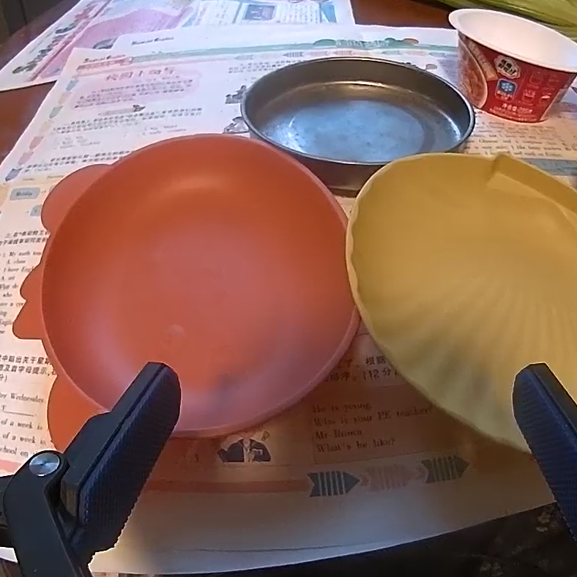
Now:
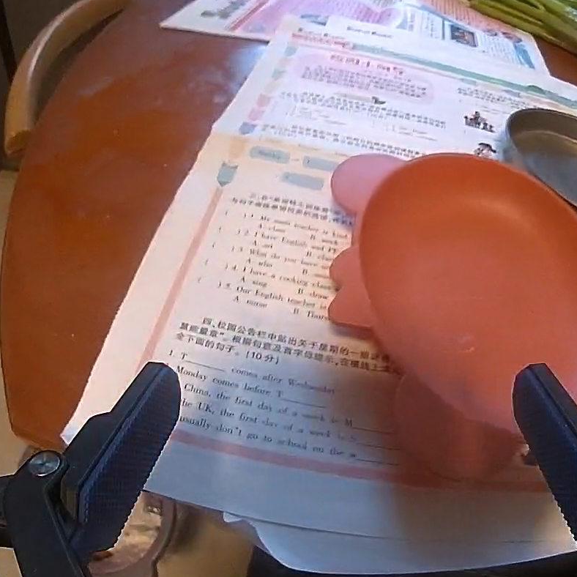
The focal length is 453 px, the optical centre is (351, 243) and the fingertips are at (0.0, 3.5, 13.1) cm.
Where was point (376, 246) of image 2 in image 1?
[68, 260]
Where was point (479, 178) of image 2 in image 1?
[185, 158]
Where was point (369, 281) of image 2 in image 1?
[49, 295]
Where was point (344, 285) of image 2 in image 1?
[28, 305]
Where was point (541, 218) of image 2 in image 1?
[256, 180]
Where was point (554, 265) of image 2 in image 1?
[271, 228]
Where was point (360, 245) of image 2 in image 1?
[47, 264]
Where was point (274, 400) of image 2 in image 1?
out of view
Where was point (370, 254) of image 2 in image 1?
[58, 268]
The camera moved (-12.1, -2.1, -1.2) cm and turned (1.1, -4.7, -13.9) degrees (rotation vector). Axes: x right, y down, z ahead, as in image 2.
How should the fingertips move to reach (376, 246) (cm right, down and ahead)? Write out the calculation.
In image 1: (68, 260)
Lens distortion: too large to triangulate
Depth ≈ 19.4 cm
Right of the camera = (x - centre x) × depth / focal length = (376 - 351) × 19.4 / 453 = 1.1 cm
Down from the camera = (y - centre y) × depth / focal length = (246 - 243) × 19.4 / 453 = 0.1 cm
From the fingertips = (right, down, depth) - fingertips = (1.1, 0.1, 19.4) - (0.0, 3.5, 13.1) = (1.1, -3.4, 6.3) cm
Between the fingers? no
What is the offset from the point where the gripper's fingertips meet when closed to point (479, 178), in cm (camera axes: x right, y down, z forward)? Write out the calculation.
In image 1: (185, 158)
Lens distortion: small
Without the rotation = (185, 158) rotated by (-1.1, 4.7, 13.9) degrees = (249, 137)
Disparity in x = 249 - 479 = -230 px
Pixels from centre = 249 - 351 = -102 px
Depth = (focal length × move right - pixels from centre × move ahead) / disparity = (453 × (-12.1) - (-102) × (-1.2)) / (-230) = (-5481.3 - 122.4) / (-230) = -5603.7 / (-230) = 24.4 cm
Right of the camera ≈ 7.2 cm
Down from the camera ≈ -3.6 cm
From the fingertips = (right, down, depth) - fingertips = (7.2, -3.6, 24.4) - (0.0, 3.5, 13.1) = (7.2, -7.1, 11.3) cm
Between the fingers? no
